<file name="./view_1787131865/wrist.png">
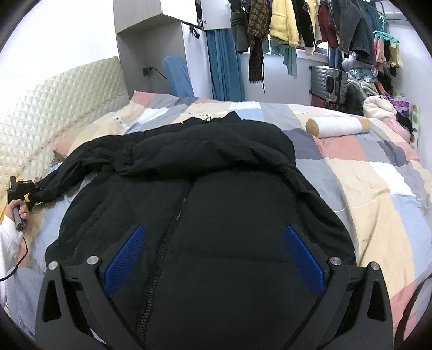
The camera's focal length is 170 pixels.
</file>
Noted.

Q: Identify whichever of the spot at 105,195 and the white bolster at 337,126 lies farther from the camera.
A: The white bolster at 337,126.
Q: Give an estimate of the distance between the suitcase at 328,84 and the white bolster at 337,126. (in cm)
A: 138.9 cm.
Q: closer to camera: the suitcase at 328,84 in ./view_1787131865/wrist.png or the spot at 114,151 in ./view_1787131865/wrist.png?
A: The spot at 114,151 in ./view_1787131865/wrist.png.
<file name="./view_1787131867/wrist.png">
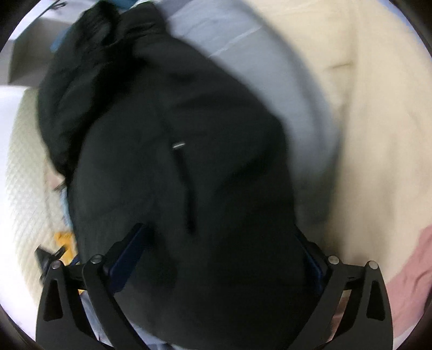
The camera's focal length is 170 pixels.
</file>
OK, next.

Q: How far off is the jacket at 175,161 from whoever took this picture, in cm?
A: 11.3 cm.
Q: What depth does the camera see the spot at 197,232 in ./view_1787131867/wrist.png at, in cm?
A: 10.1 cm.
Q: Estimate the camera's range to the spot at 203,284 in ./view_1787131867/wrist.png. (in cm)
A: 8.7 cm.
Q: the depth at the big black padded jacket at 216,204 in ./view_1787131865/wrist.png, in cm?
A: 26.9 cm.
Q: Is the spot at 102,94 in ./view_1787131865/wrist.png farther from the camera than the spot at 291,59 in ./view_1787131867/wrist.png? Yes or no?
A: Yes.
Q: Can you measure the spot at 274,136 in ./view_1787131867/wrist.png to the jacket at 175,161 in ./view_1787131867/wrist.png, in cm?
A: 6.7 cm.
